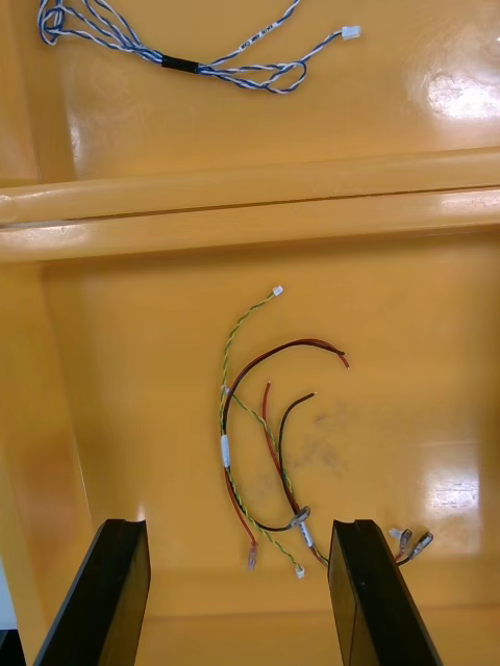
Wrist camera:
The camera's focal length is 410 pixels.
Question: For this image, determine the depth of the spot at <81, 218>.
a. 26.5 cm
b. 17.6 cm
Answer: b. 17.6 cm

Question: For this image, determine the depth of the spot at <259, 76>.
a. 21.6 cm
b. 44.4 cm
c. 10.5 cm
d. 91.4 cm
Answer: a. 21.6 cm

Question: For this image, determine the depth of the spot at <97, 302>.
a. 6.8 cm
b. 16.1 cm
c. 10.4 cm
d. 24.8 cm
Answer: d. 24.8 cm

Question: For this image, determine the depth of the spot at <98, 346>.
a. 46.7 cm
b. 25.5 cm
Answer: b. 25.5 cm

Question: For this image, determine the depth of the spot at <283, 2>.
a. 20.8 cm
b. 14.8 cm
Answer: a. 20.8 cm

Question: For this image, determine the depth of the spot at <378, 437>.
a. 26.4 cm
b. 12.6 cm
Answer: a. 26.4 cm

